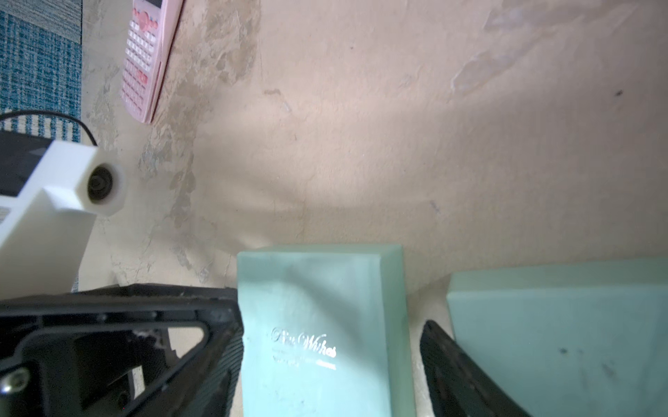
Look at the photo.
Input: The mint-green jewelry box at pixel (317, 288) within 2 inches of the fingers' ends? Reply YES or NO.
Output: YES
